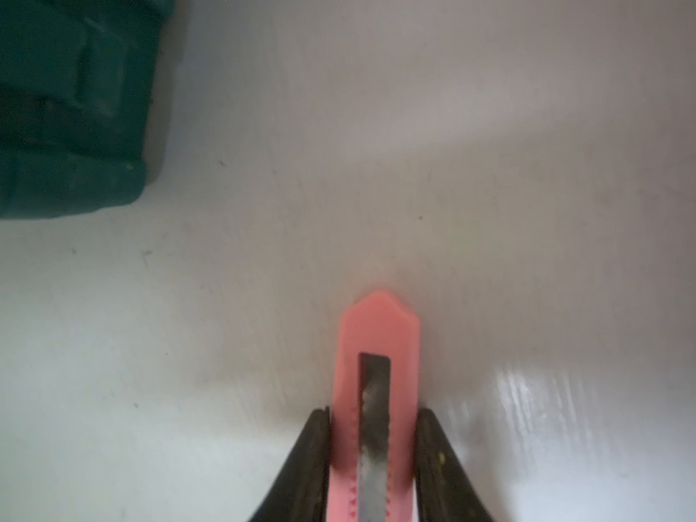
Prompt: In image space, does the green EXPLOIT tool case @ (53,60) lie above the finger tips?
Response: Yes.

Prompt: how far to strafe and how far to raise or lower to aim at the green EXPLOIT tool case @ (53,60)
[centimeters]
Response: 6.3 centimeters to the left, 9.5 centimeters up.

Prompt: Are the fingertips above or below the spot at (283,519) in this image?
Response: Above.

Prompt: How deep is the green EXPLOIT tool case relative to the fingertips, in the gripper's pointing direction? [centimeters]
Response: About 0.5 centimeters.

